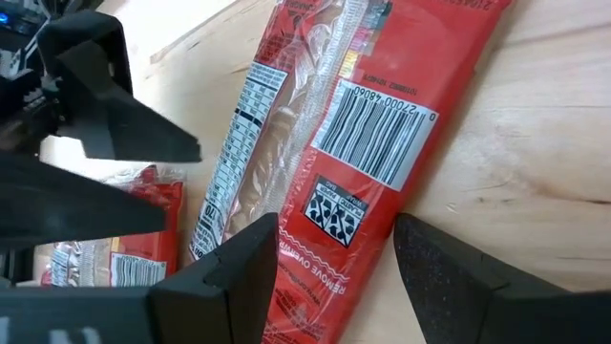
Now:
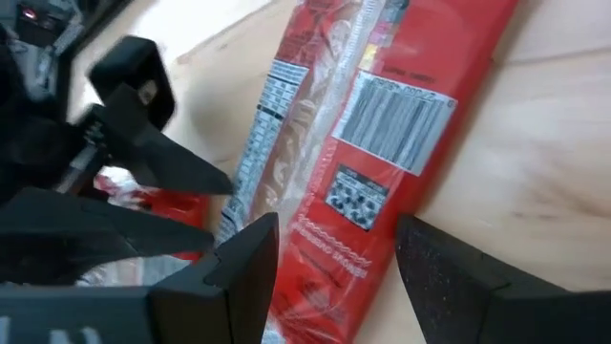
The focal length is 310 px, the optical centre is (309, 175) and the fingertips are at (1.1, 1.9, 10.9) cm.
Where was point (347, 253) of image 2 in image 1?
[326, 269]
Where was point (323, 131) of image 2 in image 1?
[302, 140]
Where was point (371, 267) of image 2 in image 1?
[350, 283]
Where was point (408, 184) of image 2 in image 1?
[388, 198]
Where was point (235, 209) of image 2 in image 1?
[213, 217]
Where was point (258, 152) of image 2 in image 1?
[235, 158]
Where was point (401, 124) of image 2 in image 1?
[382, 137]
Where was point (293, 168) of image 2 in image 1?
[272, 177]
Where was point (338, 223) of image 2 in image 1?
[317, 237]
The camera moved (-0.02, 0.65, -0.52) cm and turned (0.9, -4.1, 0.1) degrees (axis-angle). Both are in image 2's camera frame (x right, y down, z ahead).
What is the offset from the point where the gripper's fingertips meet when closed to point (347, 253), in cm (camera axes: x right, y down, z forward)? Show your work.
Match in image 1: (326, 269)
Lens distortion: small
Corrected for the turn = (326, 269) rotated by (-0.9, 4.1, -0.1) degrees = (349, 275)
Disparity in y = 275 - 253 = 22 px
Pixels from centre = 275 - 175 = 100 px
Depth = (focal length * move down - pixels from centre * move ahead) / disparity = (310 * 0.65 - 100 * (-0.52)) / 22 = (201.5 - (-52)) / 22 = 253.5 / 22 = 11.5 cm
Right of the camera = (x - centre x) * depth / focal length = (347 - 309) * 11.5 / 310 = 1.4 cm
Down from the camera = (y - centre y) * depth / focal length = (253 - 175) * 11.5 / 310 = 2.9 cm
From the fingertips = (right, down, depth) - fingertips = (1.4, 2.9, 11.5) - (1.1, 1.9, 10.9) = (0.3, 1.0, 0.6) cm
If I closed now, would that point be between the fingertips? maybe
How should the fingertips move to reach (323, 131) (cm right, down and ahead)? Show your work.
Match in image 1: (302, 140)
Lens distortion: small
Corrected for the turn = (302, 140) rotated by (-0.9, 4.1, -0.1) degrees = (324, 145)
Disparity in y = 145 - 131 = 14 px
Pixels from centre = 145 - 175 = -30 px
Depth = (focal length * move down - pixels from centre * move ahead) / disparity = (310 * 0.65 - (-30) * (-0.52)) / 14 = (201.5 - 15.6) / 14 = 185.9 / 14 = 13.3 cm
Right of the camera = (x - centre x) * depth / focal length = (323 - 309) * 13.3 / 310 = 0.6 cm
Down from the camera = (y - centre y) * depth / focal length = (131 - 175) * 13.3 / 310 = -1.9 cm
From the fingertips = (right, down, depth) - fingertips = (0.6, -1.9, 13.3) - (1.1, 1.9, 10.9) = (-0.5, -3.8, 2.4) cm
If I closed now, would that point be between the fingertips? no
